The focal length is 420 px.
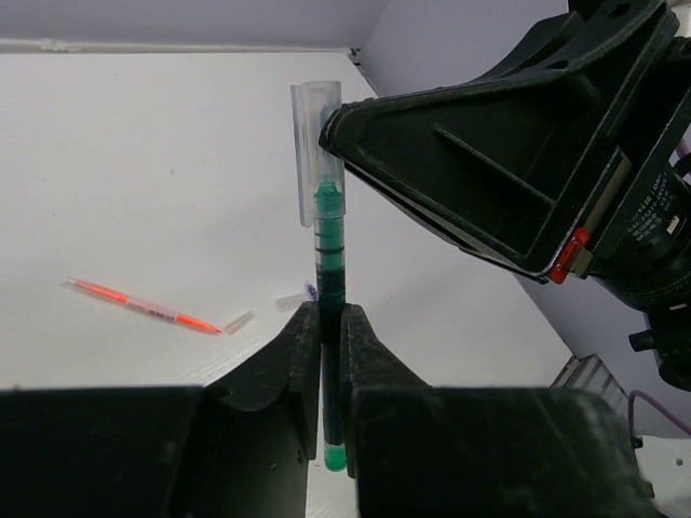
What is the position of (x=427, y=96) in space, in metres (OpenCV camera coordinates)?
(0.024, -0.051, 0.127)

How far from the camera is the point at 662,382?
0.672 meters

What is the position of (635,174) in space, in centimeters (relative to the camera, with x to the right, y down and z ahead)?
(9.8, -3.1, 14.3)

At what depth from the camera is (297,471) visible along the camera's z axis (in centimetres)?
7.5

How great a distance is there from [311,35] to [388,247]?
0.427 meters

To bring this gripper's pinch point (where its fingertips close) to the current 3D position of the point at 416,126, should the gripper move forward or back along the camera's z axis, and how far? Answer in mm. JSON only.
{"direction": "back", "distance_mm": 21}

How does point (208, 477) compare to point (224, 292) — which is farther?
point (224, 292)

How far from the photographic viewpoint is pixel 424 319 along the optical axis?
579 millimetres

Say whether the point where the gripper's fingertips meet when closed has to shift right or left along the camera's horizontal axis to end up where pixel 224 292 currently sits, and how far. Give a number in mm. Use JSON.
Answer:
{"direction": "left", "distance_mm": 128}

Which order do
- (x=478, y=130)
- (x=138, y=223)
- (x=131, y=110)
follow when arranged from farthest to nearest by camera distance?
(x=131, y=110) > (x=138, y=223) > (x=478, y=130)

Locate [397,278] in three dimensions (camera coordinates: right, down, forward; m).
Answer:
(0.069, 0.019, 0.591)

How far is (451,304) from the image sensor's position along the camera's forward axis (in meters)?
0.622

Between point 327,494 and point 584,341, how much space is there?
55.5cm

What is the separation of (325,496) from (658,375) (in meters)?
0.589

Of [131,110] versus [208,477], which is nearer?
[208,477]

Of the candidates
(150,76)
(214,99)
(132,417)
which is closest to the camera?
(132,417)

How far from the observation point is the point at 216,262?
0.465 meters

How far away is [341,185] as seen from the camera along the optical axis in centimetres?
13.4

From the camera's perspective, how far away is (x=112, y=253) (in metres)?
0.413

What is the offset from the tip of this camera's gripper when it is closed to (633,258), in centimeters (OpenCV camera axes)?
(13.0, -1.9, 3.2)

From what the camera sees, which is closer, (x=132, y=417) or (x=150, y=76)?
(x=132, y=417)

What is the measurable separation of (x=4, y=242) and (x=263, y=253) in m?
0.243

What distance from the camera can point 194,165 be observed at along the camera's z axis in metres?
0.514

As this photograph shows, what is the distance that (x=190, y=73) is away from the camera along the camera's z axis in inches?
23.03

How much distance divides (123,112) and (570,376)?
0.754m

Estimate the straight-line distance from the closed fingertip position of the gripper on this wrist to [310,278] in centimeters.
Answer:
37.0

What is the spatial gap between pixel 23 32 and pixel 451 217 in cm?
58.1
